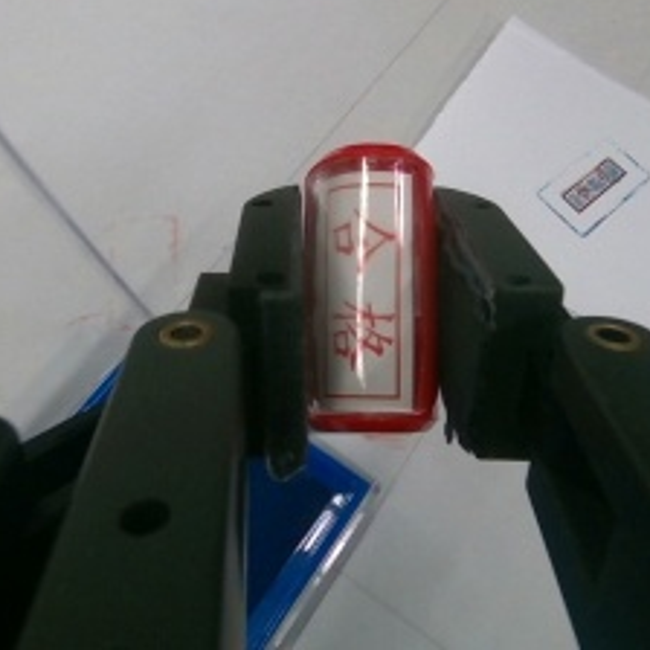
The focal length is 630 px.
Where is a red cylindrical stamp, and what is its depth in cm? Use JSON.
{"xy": [369, 239], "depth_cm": 10.2}
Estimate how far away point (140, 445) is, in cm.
6.2
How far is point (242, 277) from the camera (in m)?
0.09
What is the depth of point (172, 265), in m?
0.22
